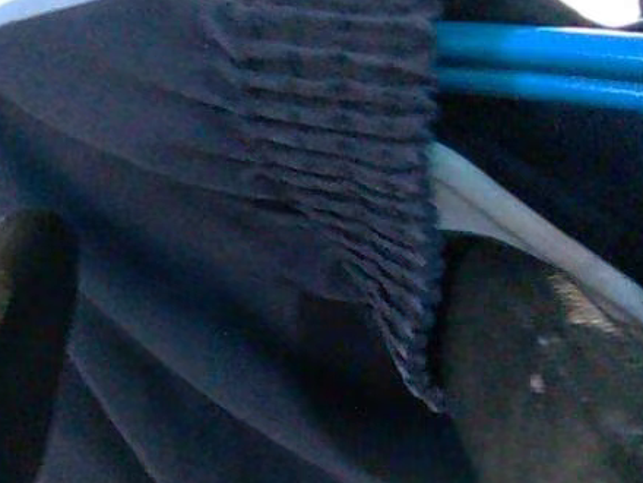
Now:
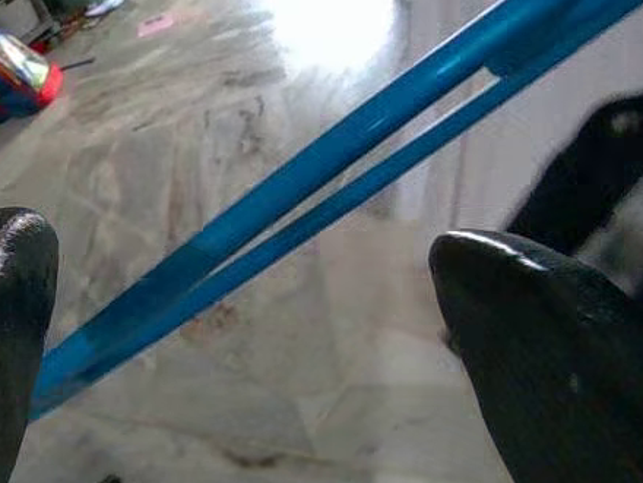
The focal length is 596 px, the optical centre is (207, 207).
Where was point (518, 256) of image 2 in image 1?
on the gripper
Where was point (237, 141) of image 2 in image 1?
hidden
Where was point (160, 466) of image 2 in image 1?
hidden
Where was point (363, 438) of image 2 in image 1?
out of view
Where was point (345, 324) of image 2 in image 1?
hidden
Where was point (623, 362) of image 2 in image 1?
on the gripper
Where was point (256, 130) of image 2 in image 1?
hidden
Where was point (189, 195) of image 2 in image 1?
hidden
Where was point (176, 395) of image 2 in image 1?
hidden
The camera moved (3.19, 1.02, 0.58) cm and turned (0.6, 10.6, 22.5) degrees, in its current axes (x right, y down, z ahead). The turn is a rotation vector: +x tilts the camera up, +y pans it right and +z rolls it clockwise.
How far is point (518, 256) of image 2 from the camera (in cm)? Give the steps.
In image 1: it moves with the camera, so can't triangulate
Estimated depth ≈ 8.3 cm
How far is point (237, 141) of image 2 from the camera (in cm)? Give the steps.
In image 1: hidden, so can't triangulate
Estimated depth ≈ 145.2 cm
